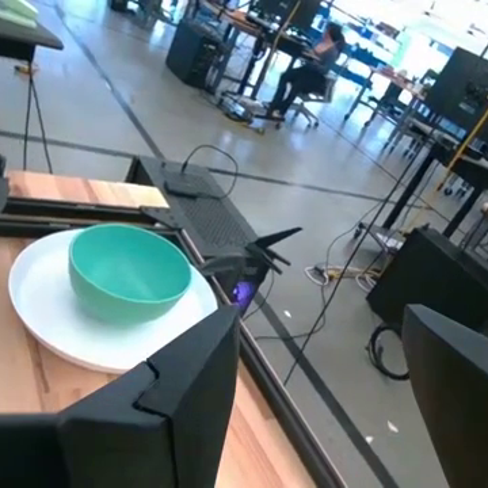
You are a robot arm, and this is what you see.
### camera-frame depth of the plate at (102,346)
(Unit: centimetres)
~50.0 centimetres.

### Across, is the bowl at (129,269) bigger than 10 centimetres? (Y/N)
Y.

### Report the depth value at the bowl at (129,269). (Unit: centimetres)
~60.2 centimetres.

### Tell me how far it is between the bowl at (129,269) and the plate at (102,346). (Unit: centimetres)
~13.2 centimetres.

